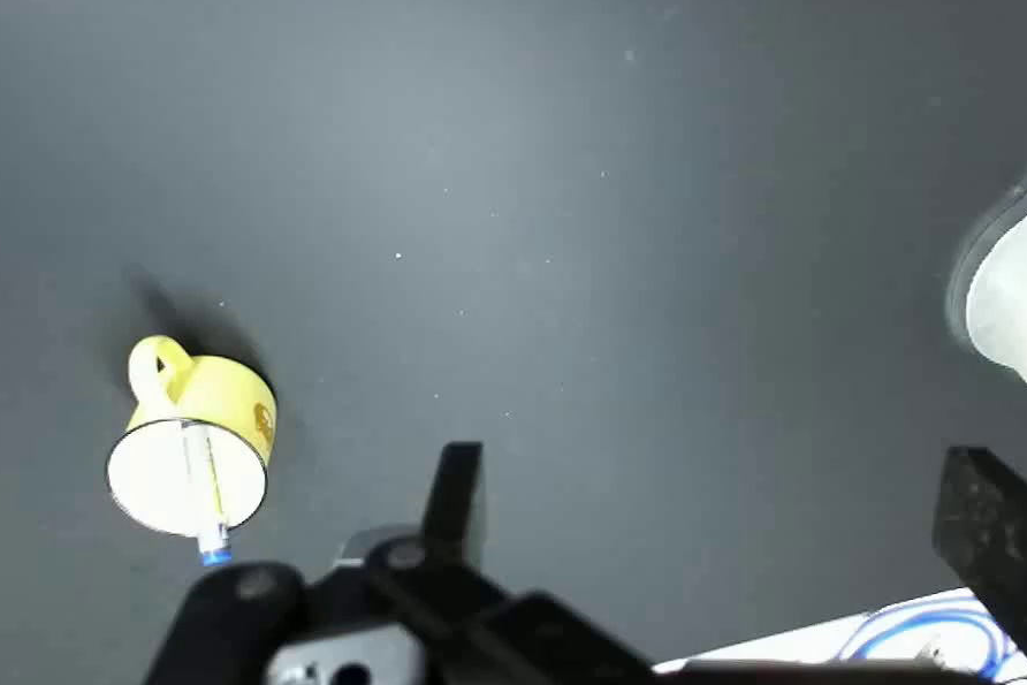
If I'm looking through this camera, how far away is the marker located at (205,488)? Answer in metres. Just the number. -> 0.537
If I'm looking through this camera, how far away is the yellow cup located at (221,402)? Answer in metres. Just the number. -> 0.537
